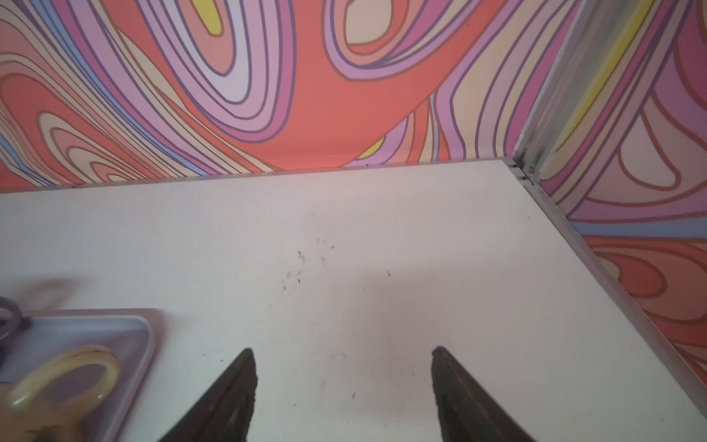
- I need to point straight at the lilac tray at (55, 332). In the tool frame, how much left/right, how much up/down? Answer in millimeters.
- Left: 280 millimeters, down: 116 millimeters
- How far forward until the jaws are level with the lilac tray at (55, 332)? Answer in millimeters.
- 113 millimeters
